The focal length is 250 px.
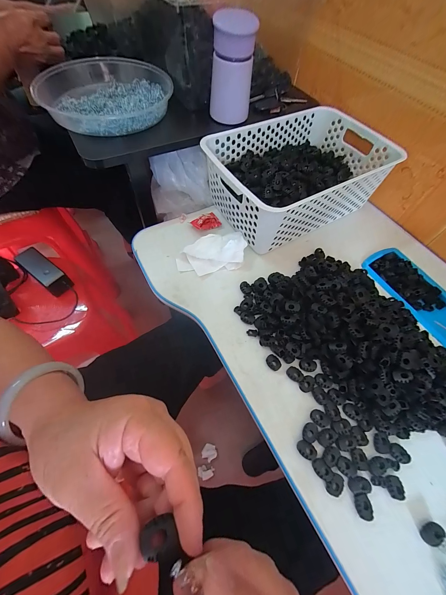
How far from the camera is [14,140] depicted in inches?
24.87

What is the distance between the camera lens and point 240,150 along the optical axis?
1.526 ft

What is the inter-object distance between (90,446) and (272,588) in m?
0.111

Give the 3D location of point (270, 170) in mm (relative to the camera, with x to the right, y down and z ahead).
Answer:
(80, -211, 408)

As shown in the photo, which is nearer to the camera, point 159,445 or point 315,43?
point 159,445

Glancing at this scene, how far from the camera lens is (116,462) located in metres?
0.144

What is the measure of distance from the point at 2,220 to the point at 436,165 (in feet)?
3.380

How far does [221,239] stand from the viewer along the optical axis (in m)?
0.423

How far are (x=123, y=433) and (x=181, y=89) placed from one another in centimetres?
58.8

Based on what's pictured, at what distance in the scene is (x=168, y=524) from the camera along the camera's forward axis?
0.422 feet

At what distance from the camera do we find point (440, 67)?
376 millimetres

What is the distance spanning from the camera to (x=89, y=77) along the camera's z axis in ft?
1.752

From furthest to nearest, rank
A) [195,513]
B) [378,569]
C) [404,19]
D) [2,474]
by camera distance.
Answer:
[404,19]
[378,569]
[2,474]
[195,513]

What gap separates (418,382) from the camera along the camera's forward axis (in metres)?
0.309

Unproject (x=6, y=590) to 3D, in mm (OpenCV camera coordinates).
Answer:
(-139, 187, 157)

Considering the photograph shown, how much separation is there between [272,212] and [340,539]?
378 mm

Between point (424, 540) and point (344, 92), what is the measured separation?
0.757 meters

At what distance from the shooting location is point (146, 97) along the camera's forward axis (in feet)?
1.474

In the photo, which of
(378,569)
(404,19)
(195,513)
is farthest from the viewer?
(404,19)

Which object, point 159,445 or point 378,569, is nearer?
point 159,445

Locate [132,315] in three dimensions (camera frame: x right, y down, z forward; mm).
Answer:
(-434, 85, 1179)

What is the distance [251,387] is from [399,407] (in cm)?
18.1

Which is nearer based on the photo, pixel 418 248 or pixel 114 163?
pixel 114 163
